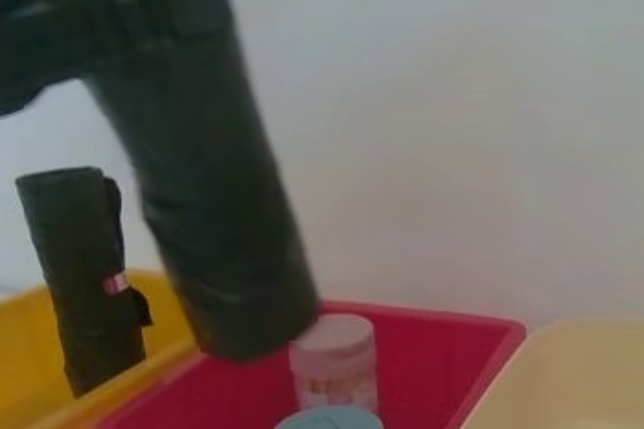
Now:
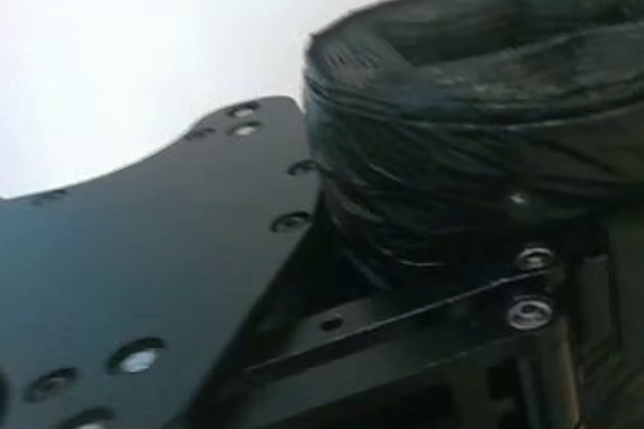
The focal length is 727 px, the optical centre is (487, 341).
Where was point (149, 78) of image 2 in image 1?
hidden
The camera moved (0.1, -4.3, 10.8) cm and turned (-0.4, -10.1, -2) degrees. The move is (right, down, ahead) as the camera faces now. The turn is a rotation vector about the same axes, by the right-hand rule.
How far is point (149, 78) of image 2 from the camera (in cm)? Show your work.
Match in image 1: hidden, so can't triangulate
Estimated depth: about 51.1 cm
